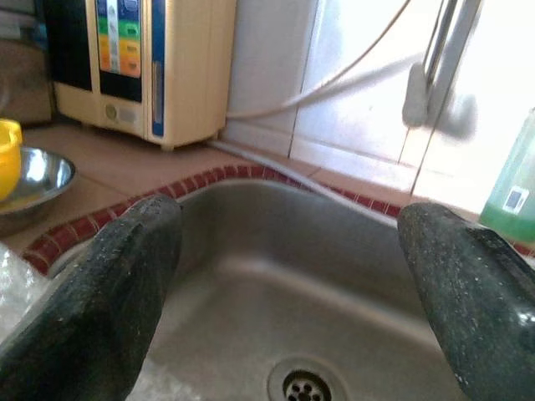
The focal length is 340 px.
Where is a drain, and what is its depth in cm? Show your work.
Location: (298, 379)
Edge pixels: (268, 379), (338, 379)
Size in the image = 338 − 268 = 70 px
True size ≈ 7.7 cm
Depth = focal length × true size / size in the image = 340 × 7.7 / 70 = 37.4 cm
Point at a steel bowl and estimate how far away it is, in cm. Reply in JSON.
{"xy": [47, 173], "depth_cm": 29.9}
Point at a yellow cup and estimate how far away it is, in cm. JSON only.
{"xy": [10, 129], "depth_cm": 28.2}
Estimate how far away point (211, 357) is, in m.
0.35
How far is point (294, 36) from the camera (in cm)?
47.4
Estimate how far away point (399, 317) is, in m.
0.42
